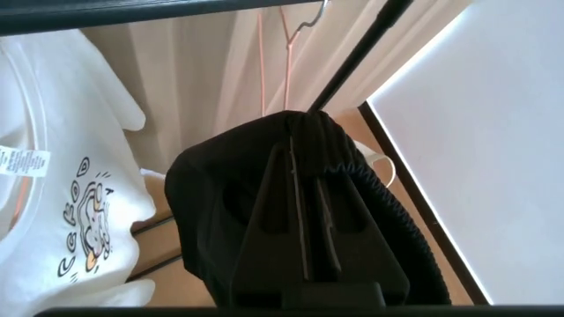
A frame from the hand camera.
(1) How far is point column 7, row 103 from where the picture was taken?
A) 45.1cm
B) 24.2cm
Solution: B) 24.2cm
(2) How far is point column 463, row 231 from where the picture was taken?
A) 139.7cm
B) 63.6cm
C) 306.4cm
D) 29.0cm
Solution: A) 139.7cm
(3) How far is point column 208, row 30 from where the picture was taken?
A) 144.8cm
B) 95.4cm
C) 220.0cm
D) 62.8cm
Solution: D) 62.8cm
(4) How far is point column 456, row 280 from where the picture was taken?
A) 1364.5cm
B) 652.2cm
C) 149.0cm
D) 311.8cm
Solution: C) 149.0cm
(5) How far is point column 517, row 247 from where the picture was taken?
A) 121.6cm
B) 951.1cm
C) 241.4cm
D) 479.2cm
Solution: A) 121.6cm
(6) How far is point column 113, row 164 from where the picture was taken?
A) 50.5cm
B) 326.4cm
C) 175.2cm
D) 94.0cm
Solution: A) 50.5cm
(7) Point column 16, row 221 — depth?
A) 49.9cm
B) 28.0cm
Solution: B) 28.0cm
